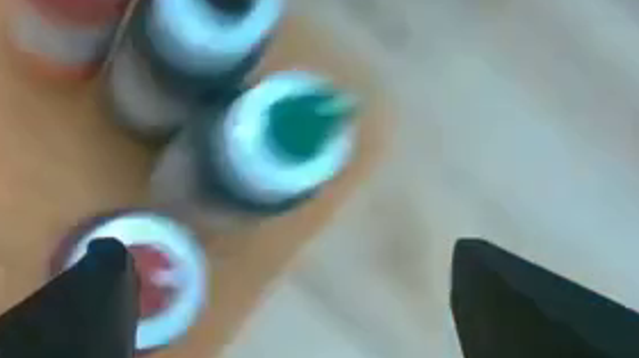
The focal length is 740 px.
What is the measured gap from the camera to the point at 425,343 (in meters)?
0.28

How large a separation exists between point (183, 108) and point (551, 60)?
0.613 feet

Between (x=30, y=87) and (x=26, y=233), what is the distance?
0.159ft

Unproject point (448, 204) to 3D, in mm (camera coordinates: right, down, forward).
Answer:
(48, 9, 294)

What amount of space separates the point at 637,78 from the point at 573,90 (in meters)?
0.04

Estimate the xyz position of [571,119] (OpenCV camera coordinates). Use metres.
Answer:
(0.104, -0.025, 0.324)

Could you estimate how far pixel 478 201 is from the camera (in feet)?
0.98

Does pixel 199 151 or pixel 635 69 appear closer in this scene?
pixel 199 151

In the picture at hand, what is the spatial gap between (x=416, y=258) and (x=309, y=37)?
9.2 centimetres

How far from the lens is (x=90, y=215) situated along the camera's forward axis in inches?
9.35

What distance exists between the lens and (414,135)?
292 millimetres

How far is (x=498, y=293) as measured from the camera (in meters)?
0.10

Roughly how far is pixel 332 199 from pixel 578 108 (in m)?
0.12

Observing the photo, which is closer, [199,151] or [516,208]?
[199,151]

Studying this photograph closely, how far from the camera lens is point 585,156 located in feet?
1.06

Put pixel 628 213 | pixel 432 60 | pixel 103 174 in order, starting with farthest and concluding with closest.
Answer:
pixel 628 213 → pixel 432 60 → pixel 103 174

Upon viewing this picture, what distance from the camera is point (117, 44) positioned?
0.22 m

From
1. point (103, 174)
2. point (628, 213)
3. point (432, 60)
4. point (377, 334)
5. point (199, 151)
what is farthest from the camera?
point (628, 213)

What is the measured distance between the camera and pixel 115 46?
0.721 feet

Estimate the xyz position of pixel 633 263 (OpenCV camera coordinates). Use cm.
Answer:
(12.7, 3.4, 32.5)

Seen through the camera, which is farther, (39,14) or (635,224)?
(635,224)

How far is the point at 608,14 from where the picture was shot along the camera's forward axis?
34.1cm

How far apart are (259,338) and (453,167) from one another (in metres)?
0.10
